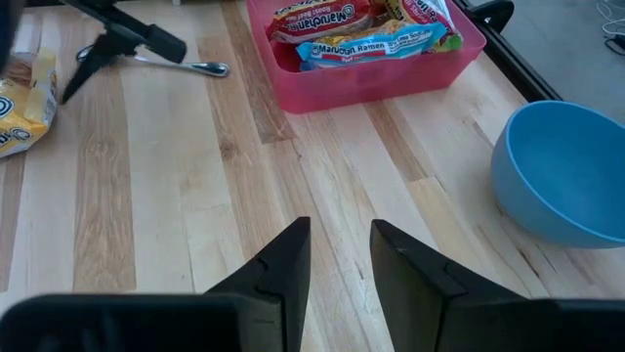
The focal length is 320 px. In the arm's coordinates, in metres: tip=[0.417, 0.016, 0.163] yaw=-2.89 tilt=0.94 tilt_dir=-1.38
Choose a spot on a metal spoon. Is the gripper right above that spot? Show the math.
Metal spoon: at (213, 68)
Going straight down, the gripper lands at: (305, 319)
Gap right in the image ~ -0.119 m
Gap up in the image ~ 0.275 m
Image right, in the arm's axes = (cos(yaw), sin(yaw)) = (cos(-2.89), sin(-2.89)) = (-0.969, -0.249)
Image up, in the arm's axes = (-sin(yaw), cos(yaw)) = (0.249, -0.969)
Move = gap right * image right + gap up * image up = -0.119 * (-0.969, -0.249) + 0.275 * (0.249, -0.969) = (0.184, -0.237) m
Goal = tip + move = (0.417, 0.016) + (0.184, -0.237) = (0.601, -0.221) m
Distance to move = sqrt(0.184**2 + (-0.237)**2) = 0.300 m
Lined up (within 0.02 m)? 0.300 >= 0.02, so no
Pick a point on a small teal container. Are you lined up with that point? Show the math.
Small teal container: at (559, 153)
Going straight down, the gripper lands at: (305, 319)
Gap right in the image ~ 0.269 m
Gap up in the image ~ 0.166 m
Image right, in the arm's axes = (cos(yaw), sin(yaw)) = (cos(-2.89), sin(-2.89)) = (-0.969, -0.249)
Image up, in the arm's axes = (-sin(yaw), cos(yaw)) = (0.249, -0.969)
Move = gap right * image right + gap up * image up = 0.269 * (-0.969, -0.249) + 0.166 * (0.249, -0.969) = (-0.219, -0.228) m
Goal = tip + move = (0.417, 0.016) + (-0.219, -0.228) = (0.198, -0.212) m
Distance to move = sqrt((-0.219)**2 + (-0.228)**2) = 0.316 m
Lined up (within 0.02 m)? 0.316 >= 0.02, so no
